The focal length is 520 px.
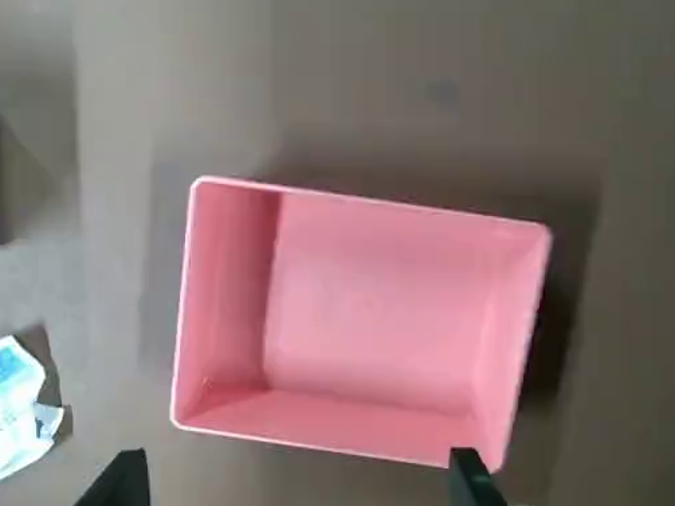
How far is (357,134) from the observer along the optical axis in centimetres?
55.2

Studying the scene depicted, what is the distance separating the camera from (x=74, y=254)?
0.58m

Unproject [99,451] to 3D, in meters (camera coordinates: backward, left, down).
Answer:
(-0.605, 0.283, 0.237)

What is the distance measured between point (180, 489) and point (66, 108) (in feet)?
1.49

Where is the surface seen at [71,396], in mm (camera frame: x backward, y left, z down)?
(-597, 312, 169)

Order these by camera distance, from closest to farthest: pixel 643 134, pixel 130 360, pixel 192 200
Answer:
pixel 192 200
pixel 643 134
pixel 130 360

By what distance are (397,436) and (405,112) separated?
0.34 m

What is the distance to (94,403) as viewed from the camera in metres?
0.60

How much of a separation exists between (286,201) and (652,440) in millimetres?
495

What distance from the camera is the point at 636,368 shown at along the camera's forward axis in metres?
0.57

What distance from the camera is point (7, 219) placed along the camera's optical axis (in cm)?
57.3

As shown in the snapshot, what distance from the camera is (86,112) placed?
55.7 centimetres

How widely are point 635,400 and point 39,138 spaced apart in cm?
72.1

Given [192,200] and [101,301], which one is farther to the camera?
[101,301]

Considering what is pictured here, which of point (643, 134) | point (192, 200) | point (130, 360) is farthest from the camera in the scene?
point (130, 360)

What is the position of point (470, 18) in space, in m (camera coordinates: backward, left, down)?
(-0.535, -0.135, -0.238)

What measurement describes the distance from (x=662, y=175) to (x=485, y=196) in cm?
18.6

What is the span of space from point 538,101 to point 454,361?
291 millimetres

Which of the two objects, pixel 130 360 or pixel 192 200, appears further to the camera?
pixel 130 360

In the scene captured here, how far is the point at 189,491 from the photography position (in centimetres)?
60.7

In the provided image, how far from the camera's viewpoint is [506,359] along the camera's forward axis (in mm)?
509

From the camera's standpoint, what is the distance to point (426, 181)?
55.5 cm

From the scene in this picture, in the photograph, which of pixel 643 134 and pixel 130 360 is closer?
pixel 643 134
